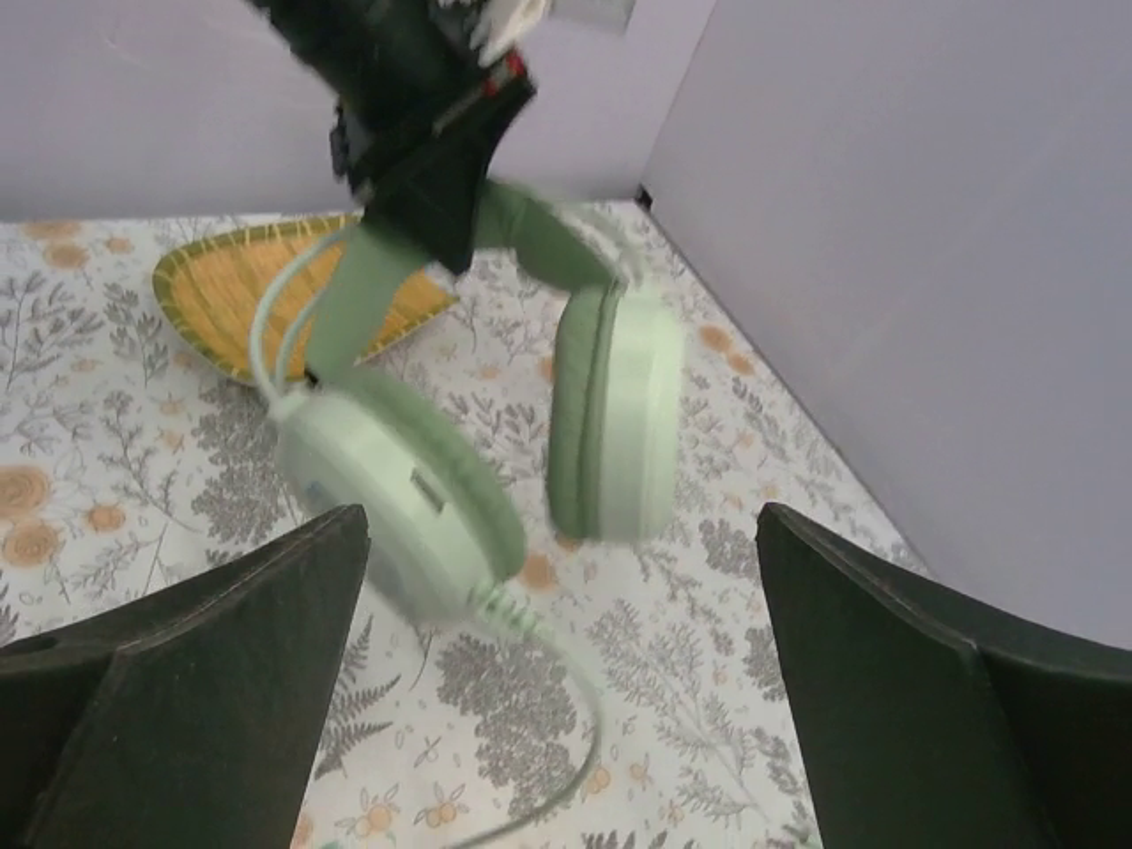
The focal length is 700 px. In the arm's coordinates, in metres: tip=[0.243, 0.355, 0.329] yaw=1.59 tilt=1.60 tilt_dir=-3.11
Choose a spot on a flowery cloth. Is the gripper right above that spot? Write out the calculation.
Flowery cloth: pixel (138, 481)
Going straight down, the gripper lands at: (391, 836)
Offset right in the picture ≈ -0.195 m
Offset up in the picture ≈ 0.189 m
Picture right, in the arm's axes = (cos(yaw), sin(yaw)) = (cos(1.59), sin(1.59)) = (-0.019, 1.000)
Picture up, in the arm's axes = (-sin(yaw), cos(yaw)) = (-1.000, -0.019)
Move = offset right × picture right + offset up × picture up = -0.195 × (-0.019, 1.000) + 0.189 × (-1.000, -0.019) = (-0.185, -0.199) m
New position = tip + move = (0.243, 0.355) + (-0.185, -0.199) = (0.058, 0.156) m
Distance to move = √((-0.185)² + (-0.199)²) = 0.272 m
Lined up (within 0.02 m)? 0.272 ≥ 0.02, so no
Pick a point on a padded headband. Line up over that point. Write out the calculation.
Padded headband: pixel (379, 260)
Going straight down, the gripper lands at: (391, 836)
Offset right in the picture ≈ -0.065 m
Offset up in the picture ≈ 0.207 m
Picture right, in the arm's axes = (cos(yaw), sin(yaw)) = (cos(1.59), sin(1.59)) = (-0.019, 1.000)
Picture up, in the arm's axes = (-sin(yaw), cos(yaw)) = (-1.000, -0.019)
Move = offset right × picture right + offset up × picture up = -0.065 × (-0.019, 1.000) + 0.207 × (-1.000, -0.019) = (-0.206, -0.069) m
New position = tip + move = (0.243, 0.355) + (-0.206, -0.069) = (0.037, 0.286) m
Distance to move = √((-0.206)² + (-0.069)²) = 0.217 m
Lined up to begin with (within 0.02 m)? 0.217 ≥ 0.02, so no
